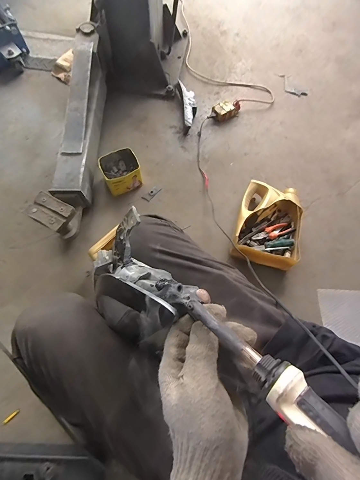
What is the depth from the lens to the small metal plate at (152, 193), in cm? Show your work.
Edge pixels: (146, 201), (160, 187)
Real size across the line of sight ≈ 7.4 cm
Apparent size = √((160 - 146)² + (201 - 187)²) = 20 px
Focal length ≈ 250 px
Depth = focal length · real size / apparent size = 250 · 7.4 / 20 = 92.5 cm
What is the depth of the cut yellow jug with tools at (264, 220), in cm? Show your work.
Edge pixels: (265, 183), (265, 266)
Real size across the line of sight ≈ 28.4 cm
Apparent size = 266 - 183 = 83 px
Depth = focal length · real size / apparent size = 250 · 28.4 / 83 = 85.5 cm
